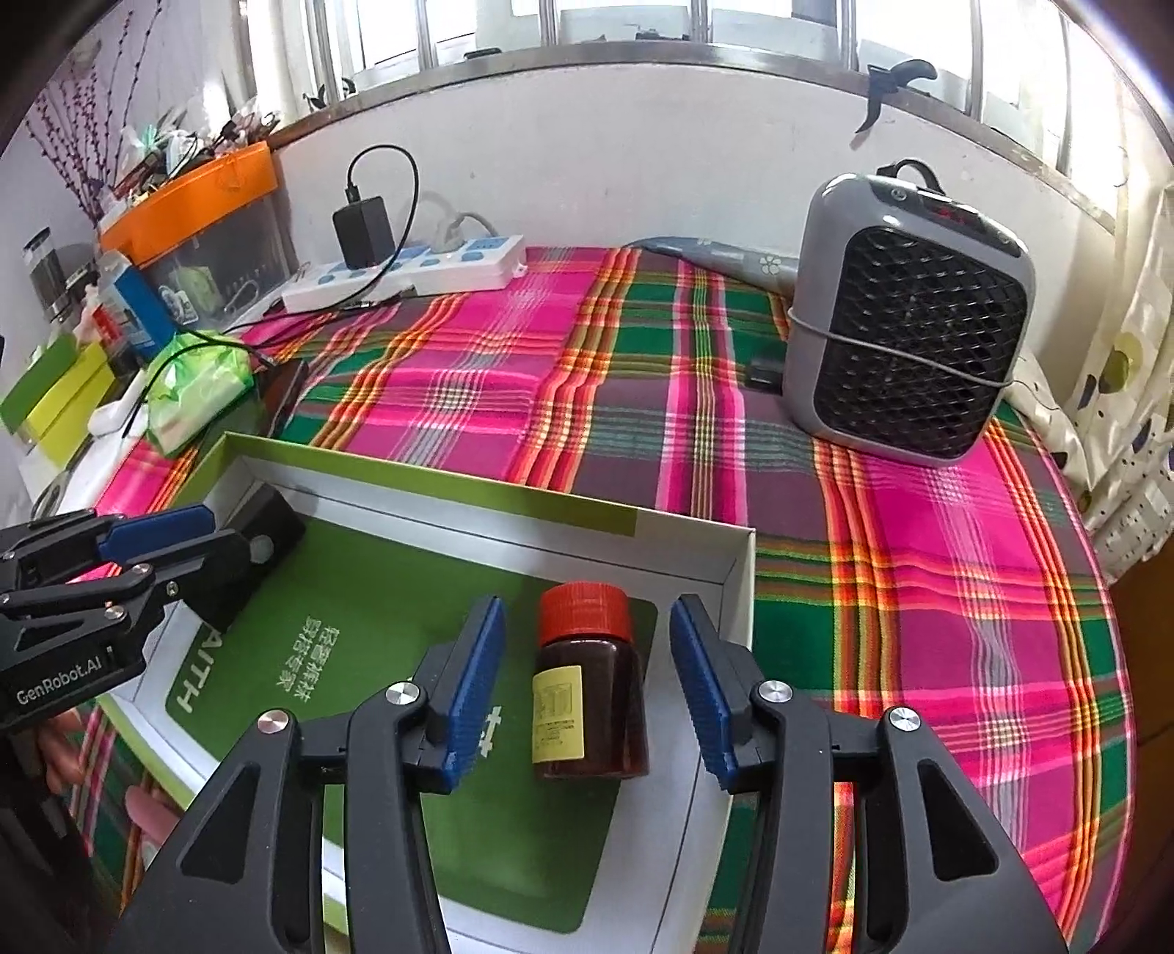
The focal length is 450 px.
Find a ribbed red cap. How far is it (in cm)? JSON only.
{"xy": [585, 607], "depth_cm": 12.1}
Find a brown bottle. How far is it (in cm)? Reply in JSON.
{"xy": [588, 674], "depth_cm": 10.7}
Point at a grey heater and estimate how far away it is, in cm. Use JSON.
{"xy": [915, 293], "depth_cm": 12.8}
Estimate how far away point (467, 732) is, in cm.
7.6
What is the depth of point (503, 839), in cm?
10.2
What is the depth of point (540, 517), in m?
0.15
